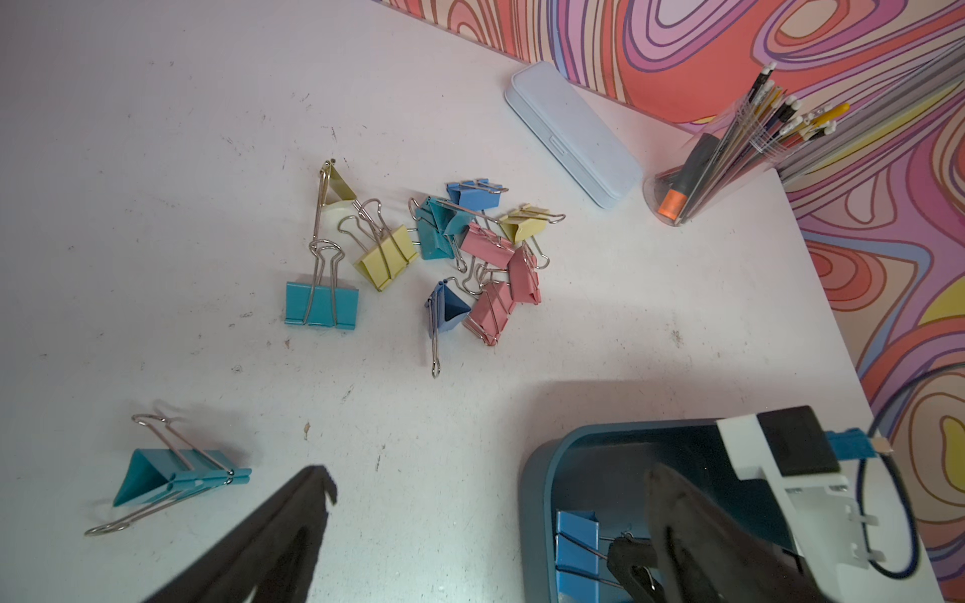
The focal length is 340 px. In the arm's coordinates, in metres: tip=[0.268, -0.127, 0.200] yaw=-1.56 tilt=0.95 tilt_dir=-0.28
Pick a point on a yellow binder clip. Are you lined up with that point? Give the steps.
Yellow binder clip: pixel (383, 262)
Spot straight below the gripper: (390, 470)
Offset right in the picture ≈ -0.025 m
Offset up in the picture ≈ 0.152 m
Picture right, in the arm's axes = (cos(yaw), sin(yaw)) = (cos(-1.56), sin(-1.56)) = (0.011, -1.000)
Picture up, in the arm's axes = (-sin(yaw), cos(yaw)) = (1.000, 0.011)
Move = offset right × picture right + offset up × picture up = -0.025 × (0.011, -1.000) + 0.152 × (1.000, 0.011) = (0.152, 0.027) m
Goal = tip + move = (0.268, -0.127) + (0.152, 0.027) = (0.420, -0.100) m
Length of the move = √(0.152² + 0.027²) = 0.154 m
Lined up (within 0.02 m)? 0.154 ≥ 0.02, so no
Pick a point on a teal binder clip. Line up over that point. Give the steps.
Teal binder clip: pixel (319, 306)
Spot straight below the gripper: (390, 470)
Offset right in the picture ≈ -0.069 m
Offset up in the picture ≈ 0.108 m
Picture right, in the arm's axes = (cos(yaw), sin(yaw)) = (cos(-1.56), sin(-1.56)) = (0.011, -1.000)
Picture up, in the arm's axes = (-sin(yaw), cos(yaw)) = (1.000, 0.011)
Move = offset right × picture right + offset up × picture up = -0.069 × (0.011, -1.000) + 0.108 × (1.000, 0.011) = (0.107, 0.070) m
Goal = tip + move = (0.268, -0.127) + (0.107, 0.070) = (0.375, -0.057) m
Length of the move = √(0.107² + 0.070²) = 0.128 m
Lined up before the move (within 0.02 m)? 0.128 ≥ 0.02, so no
